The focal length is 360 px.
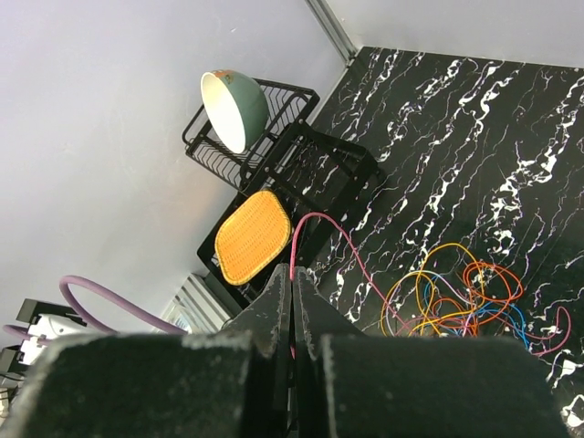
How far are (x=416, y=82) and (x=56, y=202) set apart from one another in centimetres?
78.0

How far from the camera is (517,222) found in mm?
560

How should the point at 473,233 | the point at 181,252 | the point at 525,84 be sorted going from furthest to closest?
1. the point at 181,252
2. the point at 525,84
3. the point at 473,233

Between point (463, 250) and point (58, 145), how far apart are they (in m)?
0.736

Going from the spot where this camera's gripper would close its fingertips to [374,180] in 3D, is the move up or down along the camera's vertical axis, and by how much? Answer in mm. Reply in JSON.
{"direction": "up", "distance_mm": 108}

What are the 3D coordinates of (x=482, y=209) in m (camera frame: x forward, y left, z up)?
(0.598, -0.314, 0.023)

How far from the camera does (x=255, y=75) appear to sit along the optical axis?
32.50 inches

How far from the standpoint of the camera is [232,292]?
808 millimetres

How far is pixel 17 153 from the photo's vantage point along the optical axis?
24.18 inches

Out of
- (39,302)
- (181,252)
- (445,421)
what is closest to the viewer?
(445,421)

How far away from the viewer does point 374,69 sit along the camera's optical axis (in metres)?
0.864

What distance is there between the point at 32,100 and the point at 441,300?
758mm

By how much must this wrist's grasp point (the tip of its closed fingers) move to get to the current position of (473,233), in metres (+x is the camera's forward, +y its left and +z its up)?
(0.443, -0.298, 0.002)

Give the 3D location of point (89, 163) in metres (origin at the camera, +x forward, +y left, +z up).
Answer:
(0.690, 0.400, 0.115)

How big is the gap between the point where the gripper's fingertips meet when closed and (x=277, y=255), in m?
0.604

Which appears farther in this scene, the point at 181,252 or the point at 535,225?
the point at 181,252

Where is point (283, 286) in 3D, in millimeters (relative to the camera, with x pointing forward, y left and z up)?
(114, 4, -20)

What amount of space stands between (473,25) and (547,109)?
205 millimetres

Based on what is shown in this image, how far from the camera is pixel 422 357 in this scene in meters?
0.033

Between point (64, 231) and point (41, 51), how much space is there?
33.0cm

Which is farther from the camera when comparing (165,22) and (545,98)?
(165,22)

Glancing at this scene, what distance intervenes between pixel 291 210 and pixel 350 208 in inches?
5.98

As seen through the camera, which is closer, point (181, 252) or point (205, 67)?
point (205, 67)

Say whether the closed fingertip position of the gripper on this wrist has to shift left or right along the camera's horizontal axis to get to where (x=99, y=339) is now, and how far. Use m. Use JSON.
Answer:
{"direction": "left", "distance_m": 0.017}

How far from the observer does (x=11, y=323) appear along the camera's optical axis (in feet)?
2.387

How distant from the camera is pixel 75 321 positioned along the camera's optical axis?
1.747ft

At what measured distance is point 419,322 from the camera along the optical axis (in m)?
0.586
